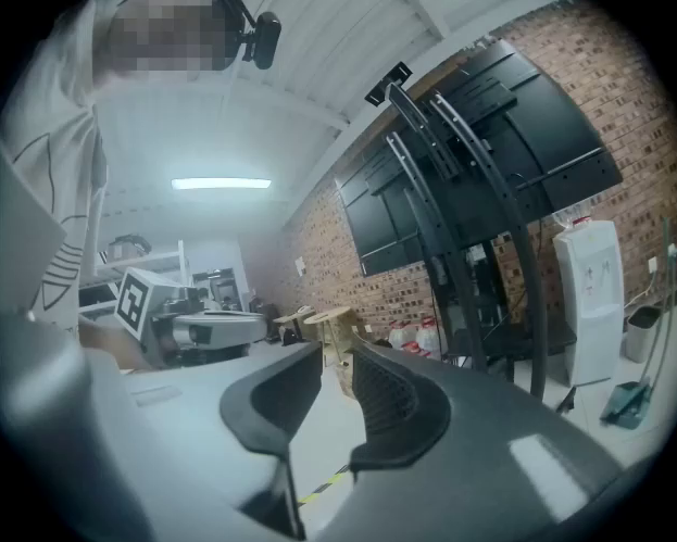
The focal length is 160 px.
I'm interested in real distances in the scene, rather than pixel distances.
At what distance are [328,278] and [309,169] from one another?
1.72 m

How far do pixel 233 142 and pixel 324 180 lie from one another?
47.38 inches

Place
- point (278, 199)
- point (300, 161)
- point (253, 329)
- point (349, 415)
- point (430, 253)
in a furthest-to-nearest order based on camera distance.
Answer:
point (278, 199) > point (300, 161) > point (349, 415) > point (430, 253) > point (253, 329)

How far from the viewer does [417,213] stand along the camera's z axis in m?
0.58

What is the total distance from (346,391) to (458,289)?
130.5 centimetres

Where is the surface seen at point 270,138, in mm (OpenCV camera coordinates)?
(-801, -1546, 1509)

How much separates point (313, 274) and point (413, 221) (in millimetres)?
2060

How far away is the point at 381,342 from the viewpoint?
1619 millimetres

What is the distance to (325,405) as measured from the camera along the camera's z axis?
119.5cm

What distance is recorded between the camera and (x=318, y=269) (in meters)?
2.41

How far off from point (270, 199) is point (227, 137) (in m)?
1.31

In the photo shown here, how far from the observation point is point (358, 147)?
58.19 inches

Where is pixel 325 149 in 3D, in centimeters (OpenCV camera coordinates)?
(-17.9, -168.9, 195.2)

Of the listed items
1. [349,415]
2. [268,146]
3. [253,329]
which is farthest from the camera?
[268,146]

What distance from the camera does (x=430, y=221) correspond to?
467mm

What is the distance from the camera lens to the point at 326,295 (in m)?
2.38

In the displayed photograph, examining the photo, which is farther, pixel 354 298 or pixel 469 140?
pixel 354 298

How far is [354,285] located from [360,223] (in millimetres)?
1129

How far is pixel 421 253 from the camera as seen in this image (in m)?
0.61

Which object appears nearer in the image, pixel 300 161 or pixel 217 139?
pixel 217 139

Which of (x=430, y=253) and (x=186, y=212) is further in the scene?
(x=186, y=212)

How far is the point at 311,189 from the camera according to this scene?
2203 mm

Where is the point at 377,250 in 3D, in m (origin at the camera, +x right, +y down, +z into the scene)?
(0.192, -0.101, 0.788)
